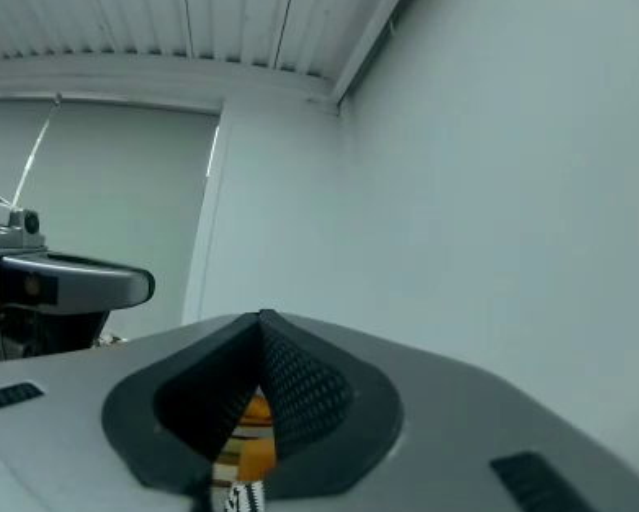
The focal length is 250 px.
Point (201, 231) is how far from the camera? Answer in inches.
Estimated at 57.7in.
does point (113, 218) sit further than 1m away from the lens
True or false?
True
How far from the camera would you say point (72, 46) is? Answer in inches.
Roughly 36.4in.
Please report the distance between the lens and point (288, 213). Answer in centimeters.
Point (288, 213) sits about 166.9cm away.
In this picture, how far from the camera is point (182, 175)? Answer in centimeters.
About 158.9cm from the camera.
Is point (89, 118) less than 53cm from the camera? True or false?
False
